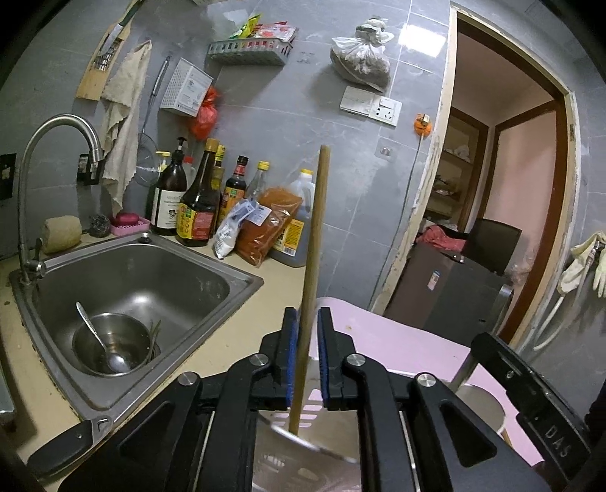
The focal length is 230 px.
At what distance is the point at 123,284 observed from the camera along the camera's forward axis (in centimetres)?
42.1

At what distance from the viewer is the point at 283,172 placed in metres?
0.651

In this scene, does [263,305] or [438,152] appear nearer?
[263,305]

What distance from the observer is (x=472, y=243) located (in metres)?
1.299

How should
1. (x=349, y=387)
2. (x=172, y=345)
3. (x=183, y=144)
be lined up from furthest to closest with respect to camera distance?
1. (x=183, y=144)
2. (x=172, y=345)
3. (x=349, y=387)

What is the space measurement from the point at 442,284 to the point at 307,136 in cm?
90.1

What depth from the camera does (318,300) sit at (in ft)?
1.559

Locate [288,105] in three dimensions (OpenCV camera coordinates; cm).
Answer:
(-4.7, -45.4, 59.6)

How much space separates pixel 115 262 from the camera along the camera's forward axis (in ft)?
1.301

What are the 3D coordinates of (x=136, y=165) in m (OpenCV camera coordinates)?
(-0.441, -0.236, 0.463)

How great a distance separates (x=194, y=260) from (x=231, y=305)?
183 mm

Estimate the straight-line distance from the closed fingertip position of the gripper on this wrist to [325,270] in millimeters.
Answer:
569

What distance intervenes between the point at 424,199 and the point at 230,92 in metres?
0.716

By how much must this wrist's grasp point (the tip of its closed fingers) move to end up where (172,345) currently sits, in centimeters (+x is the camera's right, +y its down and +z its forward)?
(-16.0, 7.5, 10.6)

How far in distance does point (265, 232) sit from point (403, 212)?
0.390 metres

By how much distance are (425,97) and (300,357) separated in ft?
2.492

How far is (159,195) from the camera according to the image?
49.7 centimetres

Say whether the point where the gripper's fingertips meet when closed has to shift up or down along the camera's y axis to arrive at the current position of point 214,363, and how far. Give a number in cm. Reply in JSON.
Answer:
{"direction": "down", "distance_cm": 9.2}

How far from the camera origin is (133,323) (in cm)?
35.1

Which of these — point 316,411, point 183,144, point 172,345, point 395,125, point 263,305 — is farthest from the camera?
point 395,125

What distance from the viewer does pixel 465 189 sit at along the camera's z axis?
1607 mm

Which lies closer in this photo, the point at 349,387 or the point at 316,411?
the point at 349,387

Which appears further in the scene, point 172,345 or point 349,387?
point 172,345

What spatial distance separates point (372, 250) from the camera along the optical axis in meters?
0.658

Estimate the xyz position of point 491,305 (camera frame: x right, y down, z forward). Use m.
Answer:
(1.038, 0.279, 0.963)

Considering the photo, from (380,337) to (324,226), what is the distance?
37.1 centimetres

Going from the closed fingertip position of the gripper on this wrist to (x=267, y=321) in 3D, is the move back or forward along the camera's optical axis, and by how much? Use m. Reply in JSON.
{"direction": "forward", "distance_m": 0.221}
